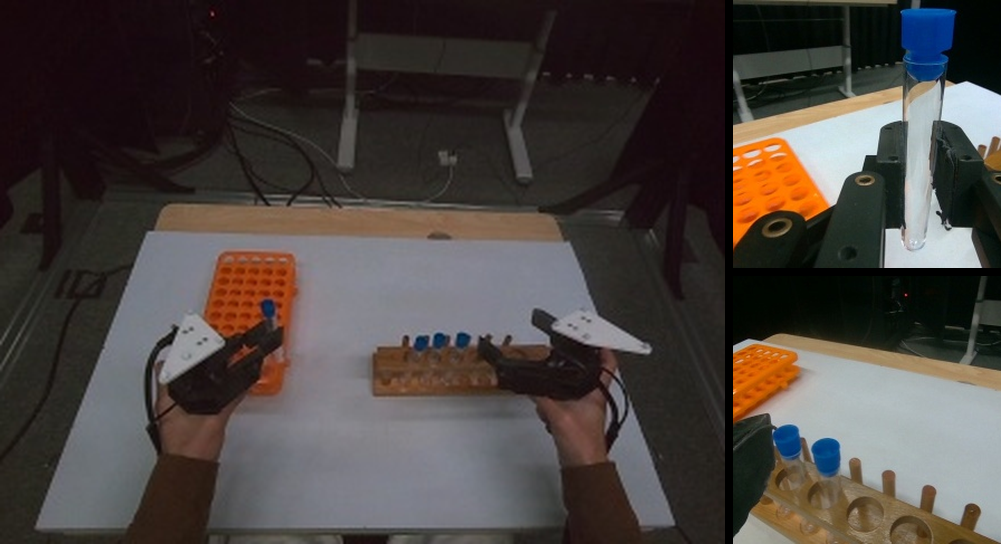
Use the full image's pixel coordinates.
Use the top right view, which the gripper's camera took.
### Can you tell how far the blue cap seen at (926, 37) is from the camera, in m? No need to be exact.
0.06 m.

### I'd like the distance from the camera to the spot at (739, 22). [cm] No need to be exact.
171 cm.

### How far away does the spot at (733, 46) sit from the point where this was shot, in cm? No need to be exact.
175 cm.

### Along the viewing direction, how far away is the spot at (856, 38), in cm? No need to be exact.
231 cm.

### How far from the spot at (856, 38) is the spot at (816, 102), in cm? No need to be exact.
83 cm.

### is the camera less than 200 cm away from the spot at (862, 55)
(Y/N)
N.

